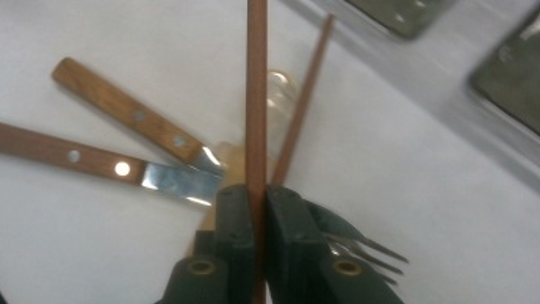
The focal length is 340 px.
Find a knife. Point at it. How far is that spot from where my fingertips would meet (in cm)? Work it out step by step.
Where the fingertips would meet: at (251, 208), depth ≈ 11.2 cm
Knife: at (187, 184), depth ≈ 16.5 cm
Forward = object depth - fingertip depth = 16.5 - 11.2 = 5.3 cm
Right of the fingertips ≈ -2.7 cm
Down from the fingertips ≈ -0.8 cm
Total distance = √(forward² + right² + down²) = √(5.3² + (-2.7)² + (-0.8)²) = 6.0 cm
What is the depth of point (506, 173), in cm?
16.2
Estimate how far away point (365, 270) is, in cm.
6.8
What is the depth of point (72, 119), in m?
0.188
